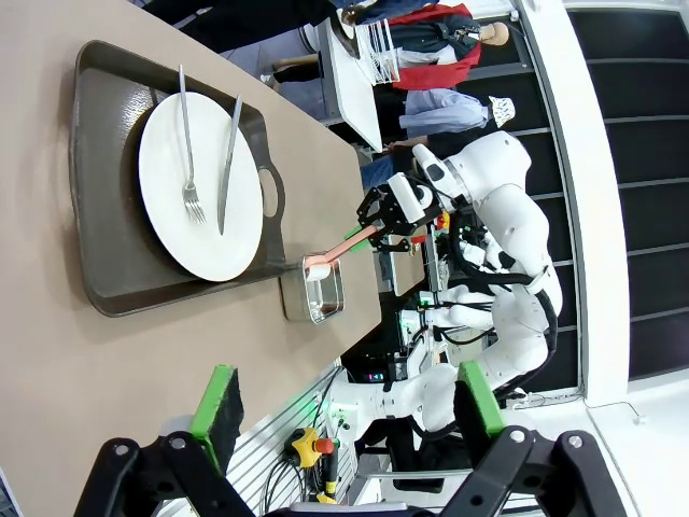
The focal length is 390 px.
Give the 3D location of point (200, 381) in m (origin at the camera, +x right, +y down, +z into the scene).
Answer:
(-0.178, 0.147, 0.453)

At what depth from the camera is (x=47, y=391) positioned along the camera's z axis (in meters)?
0.256

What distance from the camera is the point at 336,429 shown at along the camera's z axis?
3.613 feet

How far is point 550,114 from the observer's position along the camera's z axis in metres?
3.996

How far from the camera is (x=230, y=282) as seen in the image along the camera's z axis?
0.523 meters

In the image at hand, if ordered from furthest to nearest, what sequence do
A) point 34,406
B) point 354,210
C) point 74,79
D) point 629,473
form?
point 629,473 → point 354,210 → point 74,79 → point 34,406

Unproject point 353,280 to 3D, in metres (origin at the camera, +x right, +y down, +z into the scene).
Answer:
(0.029, 0.044, 1.075)

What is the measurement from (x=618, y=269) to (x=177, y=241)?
191.73 inches

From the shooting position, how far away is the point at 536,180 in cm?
423.6

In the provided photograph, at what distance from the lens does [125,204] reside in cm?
37.3

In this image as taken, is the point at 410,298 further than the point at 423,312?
Yes

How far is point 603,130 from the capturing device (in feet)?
12.115

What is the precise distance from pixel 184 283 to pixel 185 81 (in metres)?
0.265

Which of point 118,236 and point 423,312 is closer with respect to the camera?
point 118,236

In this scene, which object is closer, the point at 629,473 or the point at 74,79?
the point at 74,79

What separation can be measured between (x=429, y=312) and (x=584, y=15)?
4.415m

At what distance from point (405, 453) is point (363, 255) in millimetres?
1653

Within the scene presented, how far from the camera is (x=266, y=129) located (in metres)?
0.702

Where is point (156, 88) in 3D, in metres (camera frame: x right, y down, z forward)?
(-0.237, -0.223, 0.423)

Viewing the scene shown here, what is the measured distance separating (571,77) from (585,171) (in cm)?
116.0

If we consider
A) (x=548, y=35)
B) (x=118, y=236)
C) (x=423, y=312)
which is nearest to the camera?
(x=118, y=236)

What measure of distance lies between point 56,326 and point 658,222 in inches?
209.95

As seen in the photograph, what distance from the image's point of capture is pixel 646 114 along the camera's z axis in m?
3.480
